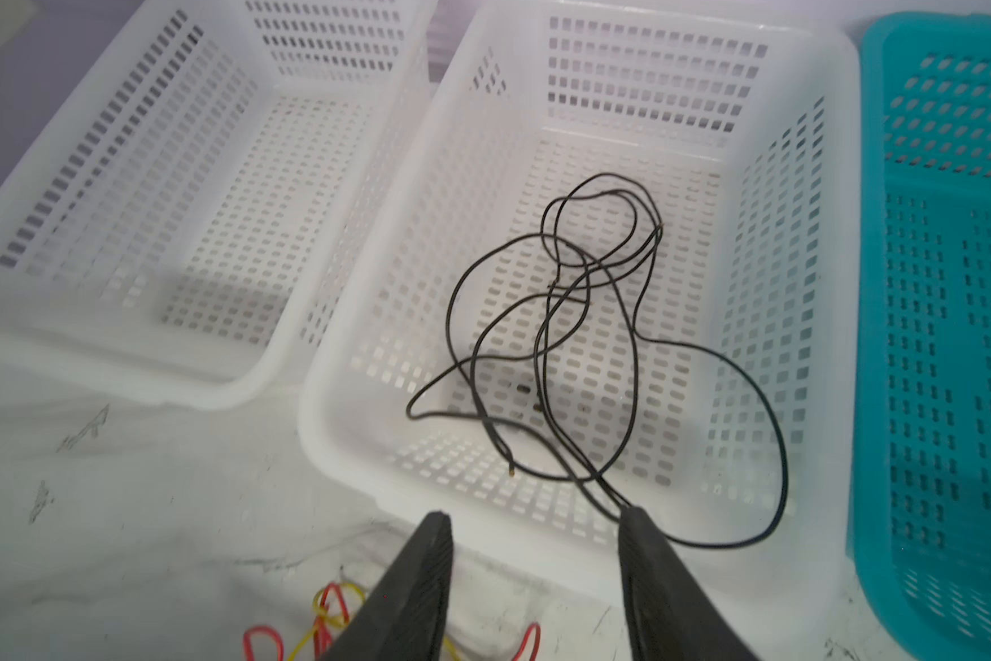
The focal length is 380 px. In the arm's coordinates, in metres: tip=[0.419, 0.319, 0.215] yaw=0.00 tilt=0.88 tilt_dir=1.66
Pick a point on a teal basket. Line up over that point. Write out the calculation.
Teal basket: pixel (968, 342)
Where the gripper would land: (549, 505)
Offset right in the picture ≈ 0.308 m
Offset up in the picture ≈ 0.099 m
Picture right, in the arm's axes = (cos(yaw), sin(yaw)) = (cos(0.00), sin(0.00)) = (1.000, 0.000)
Picture up, in the arm's axes = (-sin(yaw), cos(yaw)) = (0.000, 1.000)
Move = offset right * picture right + offset up * picture up = 0.308 * (1.000, 0.000) + 0.099 * (0.000, 1.000) = (0.308, 0.099) m
New position = tip + move = (0.419, 0.319) + (0.308, 0.099) = (0.727, 0.418) m
Length of the move = sqrt(0.308^2 + 0.099^2) = 0.324 m
Lined up to begin with (within 0.02 m)? 0.324 >= 0.02, so no
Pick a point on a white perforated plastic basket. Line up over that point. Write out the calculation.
White perforated plastic basket: pixel (189, 200)
Where the gripper would land: (549, 505)
Offset right in the picture ≈ -0.342 m
Offset up in the picture ≈ 0.244 m
Picture right, in the arm's axes = (cos(yaw), sin(yaw)) = (cos(0.00), sin(0.00)) = (1.000, 0.000)
Picture up, in the arm's axes = (-sin(yaw), cos(yaw)) = (0.000, 1.000)
Move = offset right * picture right + offset up * picture up = -0.342 * (1.000, 0.000) + 0.244 * (0.000, 1.000) = (-0.342, 0.244) m
New position = tip + move = (0.419, 0.319) + (-0.342, 0.244) = (0.077, 0.563) m
Length of the move = sqrt((-0.342)^2 + 0.244^2) = 0.420 m
Lined up to begin with (within 0.02 m)? 0.420 >= 0.02, so no
